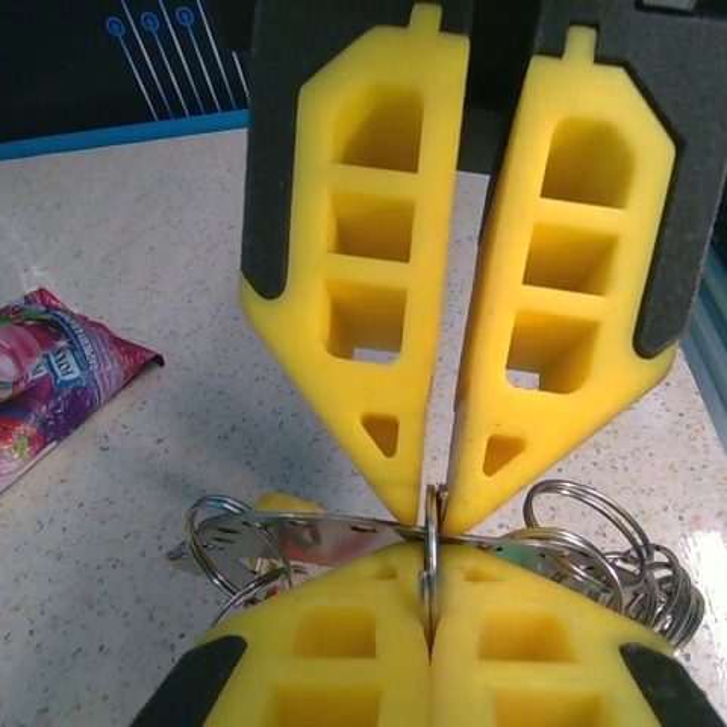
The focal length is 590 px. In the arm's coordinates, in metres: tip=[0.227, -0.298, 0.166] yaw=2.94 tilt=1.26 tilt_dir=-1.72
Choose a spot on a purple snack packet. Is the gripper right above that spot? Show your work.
Purple snack packet: pixel (35, 367)
Spot straight below the gripper: (432, 579)
Error right in the image ≈ -0.247 m
Error up in the image ≈ 0.189 m
Image right, in the arm's axes = (cos(yaw), sin(yaw)) = (cos(2.94), sin(2.94)) = (-0.980, 0.200)
Image up, in the arm's axes = (-sin(yaw), cos(yaw)) = (-0.200, -0.980)
Move = error right · image right + error up · image up = -0.247 · (-0.980, 0.200) + 0.189 · (-0.200, -0.980) = (0.204, -0.235) m
Target = tip + move = (0.227, -0.298) + (0.204, -0.235) = (0.431, -0.533) m
Length of the move = √(0.204² + (-0.235)²) = 0.311 m
Lined up (within 0.02 m)? 0.311 ≥ 0.02, so no
